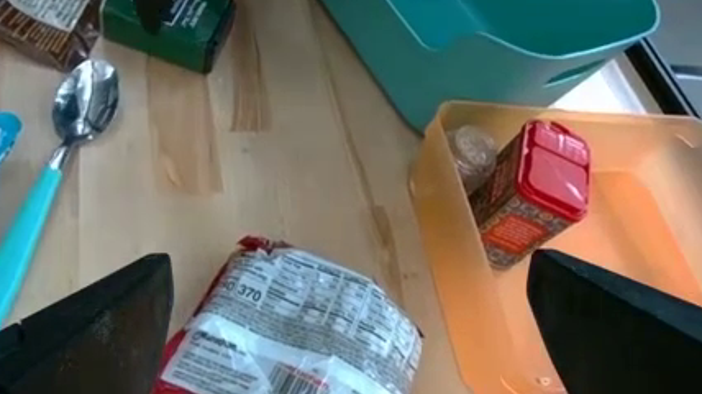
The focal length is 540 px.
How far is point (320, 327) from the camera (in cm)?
27.4
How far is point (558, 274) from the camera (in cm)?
9.7
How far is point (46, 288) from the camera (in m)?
0.288
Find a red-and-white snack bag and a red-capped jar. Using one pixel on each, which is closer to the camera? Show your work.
Red-and-white snack bag: at (289, 366), depth ~ 26.4 cm
Red-capped jar: at (530, 202), depth ~ 31.4 cm
Compare the depths: 26.4 < 31.4
Closer: red-and-white snack bag
